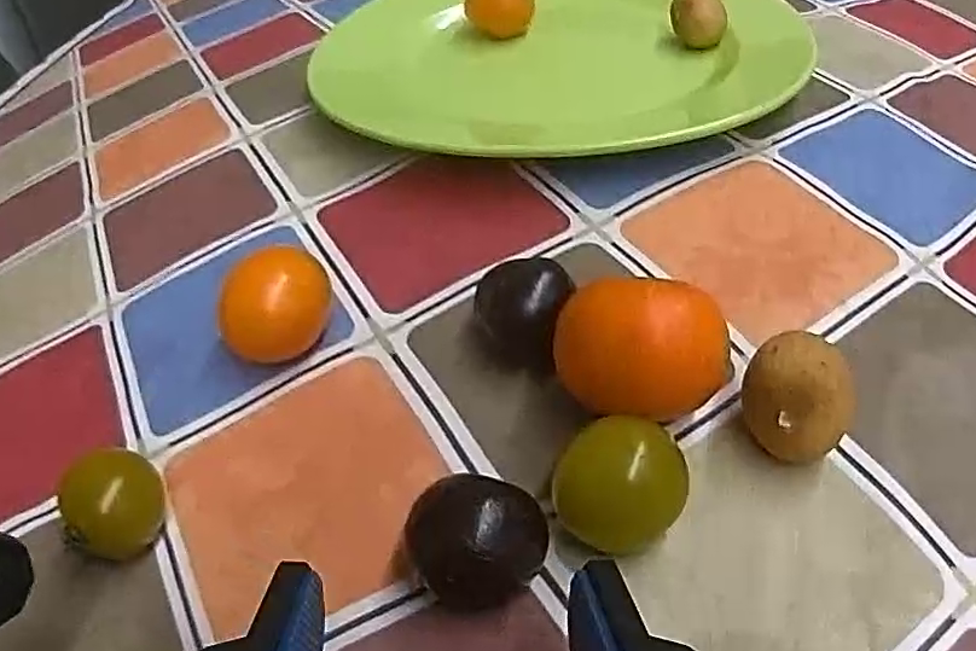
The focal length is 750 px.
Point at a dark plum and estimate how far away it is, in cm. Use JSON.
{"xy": [476, 541], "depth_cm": 14.0}
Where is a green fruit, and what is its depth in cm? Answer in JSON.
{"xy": [619, 483], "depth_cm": 14.1}
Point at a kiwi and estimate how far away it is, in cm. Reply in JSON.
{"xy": [799, 395], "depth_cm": 14.4}
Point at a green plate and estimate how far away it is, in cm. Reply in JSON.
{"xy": [435, 104], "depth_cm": 28.1}
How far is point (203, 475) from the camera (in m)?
0.184
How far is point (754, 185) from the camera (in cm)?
22.6
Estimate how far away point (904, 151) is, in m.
0.230
